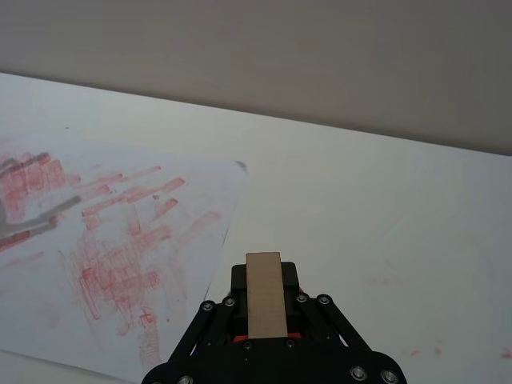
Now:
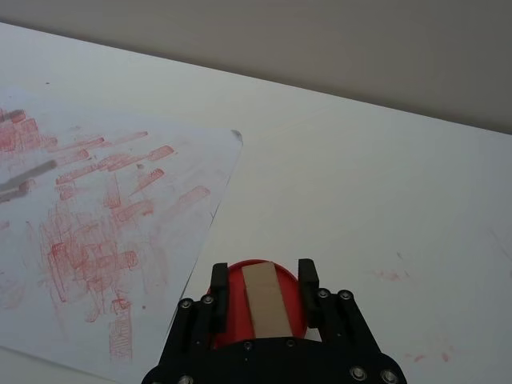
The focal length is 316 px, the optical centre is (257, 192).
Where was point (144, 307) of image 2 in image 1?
[168, 320]
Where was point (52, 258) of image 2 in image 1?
[83, 281]
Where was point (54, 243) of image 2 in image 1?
[84, 268]
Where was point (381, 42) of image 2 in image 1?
[361, 80]
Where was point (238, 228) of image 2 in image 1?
[247, 247]
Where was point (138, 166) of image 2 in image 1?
[154, 197]
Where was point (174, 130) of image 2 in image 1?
[184, 164]
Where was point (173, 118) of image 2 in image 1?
[182, 153]
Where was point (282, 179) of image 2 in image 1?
[282, 202]
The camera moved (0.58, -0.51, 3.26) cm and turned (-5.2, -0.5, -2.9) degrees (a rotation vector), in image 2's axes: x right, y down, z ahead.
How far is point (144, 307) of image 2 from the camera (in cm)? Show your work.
Same point in image 1: (168, 320)
Lens distortion: small
Corrected for the turn = (168, 320) rotated by (5.2, 0.5, 2.9) degrees = (168, 283)
Parallax in x = 168 − 144 = 24 px
Pixels from centre = 168 − 257 = -89 px
Depth = (focal length × move right − pixels from centre × move ahead) ÷ parallax = (316 × 0.58 − (-89) × 3.26) ÷ 24 = (183.28 − (-290.14)) ÷ 24 = 473.42 ÷ 24 = 19.7 cm
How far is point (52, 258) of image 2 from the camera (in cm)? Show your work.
Same point in image 1: (83, 281)
Lens distortion: small
Corrected for the turn = (83, 281) rotated by (5.2, 0.5, 2.9) degrees = (87, 242)
Parallax in x = 87 − 52 = 35 px
Pixels from centre = 87 − 257 = -170 px
Depth = (focal length × move right − pixels from centre × move ahead) ÷ parallax = (316 × 0.58 − (-170) × 3.26) ÷ 35 = (183.28 − (-554.2)) ÷ 35 = 737.48 ÷ 35 = 21.1 cm
